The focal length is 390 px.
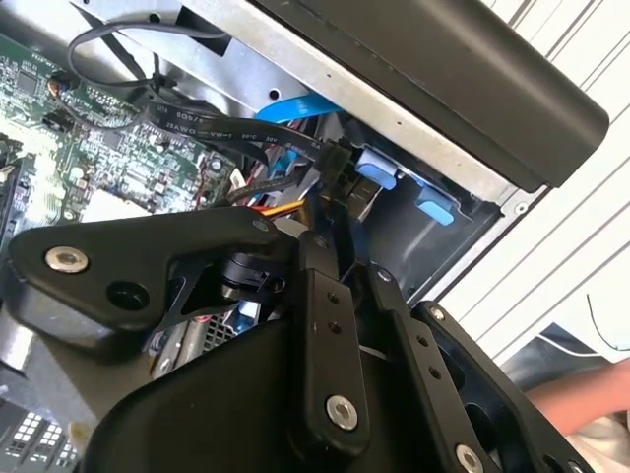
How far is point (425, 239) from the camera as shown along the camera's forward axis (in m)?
0.204

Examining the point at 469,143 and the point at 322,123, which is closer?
the point at 469,143

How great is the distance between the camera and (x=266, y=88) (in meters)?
0.190

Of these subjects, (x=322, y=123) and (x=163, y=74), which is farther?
(x=163, y=74)

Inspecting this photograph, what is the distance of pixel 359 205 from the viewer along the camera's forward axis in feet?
0.547

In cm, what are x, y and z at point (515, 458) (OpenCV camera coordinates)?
(4.2, 4.7, 8.1)

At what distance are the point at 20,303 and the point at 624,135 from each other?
411 mm

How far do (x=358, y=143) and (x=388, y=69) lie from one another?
0.033 metres

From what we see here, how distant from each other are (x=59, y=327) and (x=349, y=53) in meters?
0.106

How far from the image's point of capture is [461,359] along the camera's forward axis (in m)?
0.103

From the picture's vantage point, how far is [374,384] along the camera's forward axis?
3.24 inches

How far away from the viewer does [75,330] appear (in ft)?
0.209

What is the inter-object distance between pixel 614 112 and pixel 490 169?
255 millimetres

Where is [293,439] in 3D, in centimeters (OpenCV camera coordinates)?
(-0.3, 3.3, 6.3)

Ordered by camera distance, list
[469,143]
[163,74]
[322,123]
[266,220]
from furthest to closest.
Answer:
[163,74], [322,123], [469,143], [266,220]

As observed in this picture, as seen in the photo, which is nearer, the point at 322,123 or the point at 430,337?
the point at 430,337

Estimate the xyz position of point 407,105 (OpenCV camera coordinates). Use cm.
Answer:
(3.1, -4.3, 13.0)

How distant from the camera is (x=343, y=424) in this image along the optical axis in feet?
0.207

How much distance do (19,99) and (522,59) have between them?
304 mm

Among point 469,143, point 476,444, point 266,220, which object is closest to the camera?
point 476,444

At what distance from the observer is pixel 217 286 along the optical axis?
10.7cm

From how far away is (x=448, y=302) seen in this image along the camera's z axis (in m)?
0.412

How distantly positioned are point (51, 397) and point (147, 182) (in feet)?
0.847
